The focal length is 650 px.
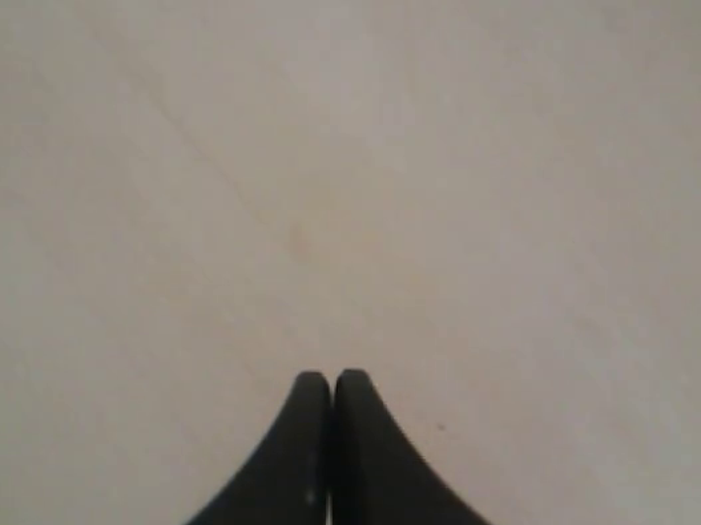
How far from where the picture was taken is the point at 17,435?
18.1 cm

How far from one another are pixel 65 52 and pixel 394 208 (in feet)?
0.316

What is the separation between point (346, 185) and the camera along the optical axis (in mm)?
180

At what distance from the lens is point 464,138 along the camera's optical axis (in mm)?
181

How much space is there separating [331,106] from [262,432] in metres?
0.093

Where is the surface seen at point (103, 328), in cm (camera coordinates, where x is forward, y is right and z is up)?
(18.0, -6.8, -1.8)

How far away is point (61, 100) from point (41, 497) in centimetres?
10.9

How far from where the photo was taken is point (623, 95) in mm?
183

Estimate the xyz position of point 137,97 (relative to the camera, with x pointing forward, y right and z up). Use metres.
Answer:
(0.174, -0.057, 0.044)

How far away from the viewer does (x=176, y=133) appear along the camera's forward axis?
0.175 metres

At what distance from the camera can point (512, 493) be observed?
0.189m

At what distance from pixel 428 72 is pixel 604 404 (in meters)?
0.105

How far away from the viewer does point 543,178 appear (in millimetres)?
183

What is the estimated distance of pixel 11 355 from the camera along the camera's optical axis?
179mm

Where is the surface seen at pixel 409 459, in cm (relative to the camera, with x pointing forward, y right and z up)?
(8.7, 0.8, -2.6)

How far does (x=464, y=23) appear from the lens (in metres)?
0.179

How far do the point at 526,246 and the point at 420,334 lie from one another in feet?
0.125

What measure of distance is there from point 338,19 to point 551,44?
5.9 cm
